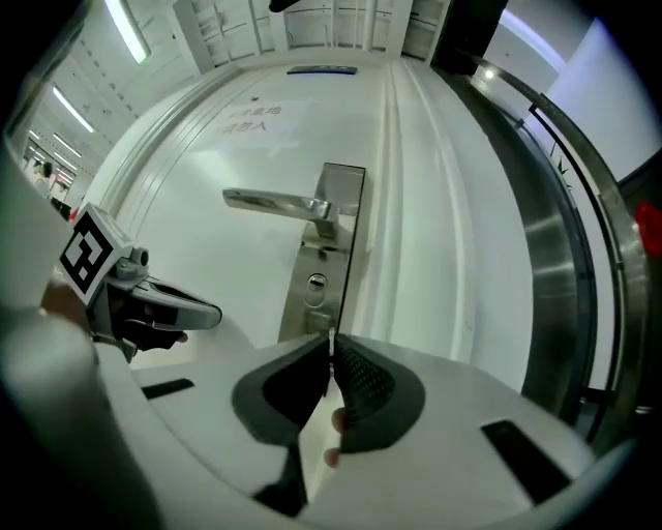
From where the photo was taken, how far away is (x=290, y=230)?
20.7cm

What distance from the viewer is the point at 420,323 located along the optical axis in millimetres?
132

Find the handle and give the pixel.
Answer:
(274, 200)

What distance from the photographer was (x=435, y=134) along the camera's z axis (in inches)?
7.84

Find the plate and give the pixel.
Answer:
(337, 223)

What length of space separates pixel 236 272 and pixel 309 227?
4.63 inches

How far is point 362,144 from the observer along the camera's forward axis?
24.9 centimetres

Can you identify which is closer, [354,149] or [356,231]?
[356,231]

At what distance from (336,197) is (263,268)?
141 millimetres

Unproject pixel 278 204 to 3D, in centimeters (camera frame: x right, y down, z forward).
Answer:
(-5.4, -5.6, 14.6)

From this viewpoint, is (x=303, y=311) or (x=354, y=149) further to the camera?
(x=354, y=149)

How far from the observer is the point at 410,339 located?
0.130 meters

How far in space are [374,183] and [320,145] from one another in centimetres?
13.5

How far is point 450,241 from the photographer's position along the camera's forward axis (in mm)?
148

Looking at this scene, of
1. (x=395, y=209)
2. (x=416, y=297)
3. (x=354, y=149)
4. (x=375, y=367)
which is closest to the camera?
(x=375, y=367)

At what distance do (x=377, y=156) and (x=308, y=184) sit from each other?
13.1 centimetres

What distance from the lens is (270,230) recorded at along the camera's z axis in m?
0.208

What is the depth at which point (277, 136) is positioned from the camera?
263 mm

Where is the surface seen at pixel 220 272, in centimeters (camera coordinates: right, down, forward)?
(-15.7, 1.7, 19.2)

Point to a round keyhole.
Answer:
[318, 282]
